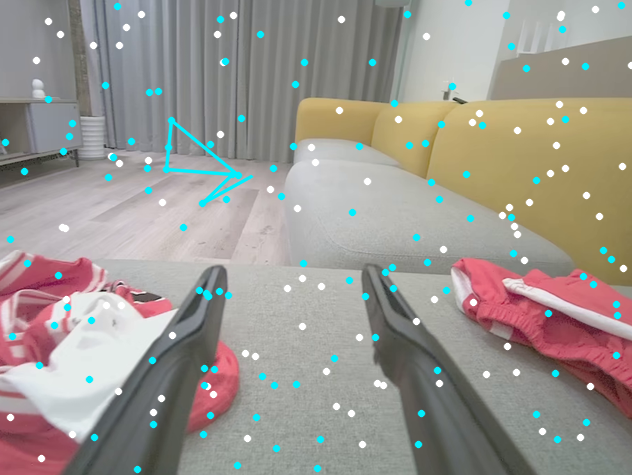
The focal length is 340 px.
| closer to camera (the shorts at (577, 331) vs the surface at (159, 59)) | the shorts at (577, 331) |
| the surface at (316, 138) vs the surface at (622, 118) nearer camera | the surface at (622, 118) |
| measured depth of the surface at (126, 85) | 335.7 cm |
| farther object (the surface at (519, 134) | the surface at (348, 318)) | the surface at (519, 134) |
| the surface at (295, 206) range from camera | 111.7 cm |
